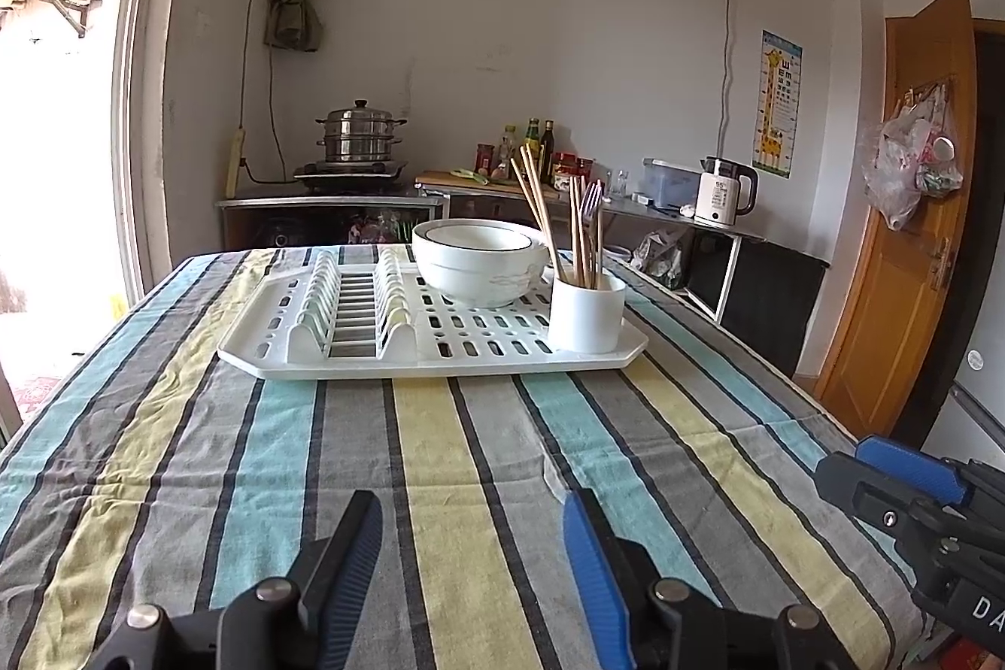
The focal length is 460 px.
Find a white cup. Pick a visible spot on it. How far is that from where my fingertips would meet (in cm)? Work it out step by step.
Where the fingertips would meet: pixel (468, 501), depth ≈ 13.1 cm
White cup: pixel (587, 320), depth ≈ 39.3 cm
Forward = object depth - fingertip depth = 39.3 - 13.1 = 26.2 cm
Right of the fingertips ≈ 10.3 cm
Down from the fingertips ≈ -8.7 cm
Straight-line distance = √(forward² + right² + down²) = √(26.2² + 10.3² + (-8.7)²) = 29.5 cm
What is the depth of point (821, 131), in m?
1.479
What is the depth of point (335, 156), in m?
1.368
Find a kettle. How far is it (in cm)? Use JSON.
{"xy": [717, 204], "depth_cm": 129.9}
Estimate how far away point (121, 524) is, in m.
0.199
